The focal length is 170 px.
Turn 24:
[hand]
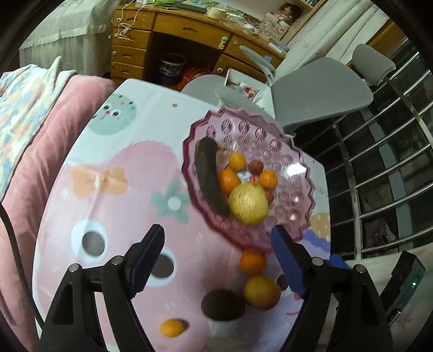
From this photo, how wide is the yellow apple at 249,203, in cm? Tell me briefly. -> Just about 5.7 cm.
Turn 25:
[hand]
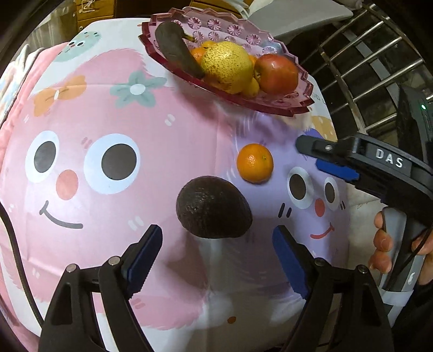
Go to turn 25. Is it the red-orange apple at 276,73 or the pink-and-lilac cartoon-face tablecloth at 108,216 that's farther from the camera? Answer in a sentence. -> My answer is the red-orange apple.
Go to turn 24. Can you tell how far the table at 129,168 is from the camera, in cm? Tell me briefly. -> 26.0 cm or so.
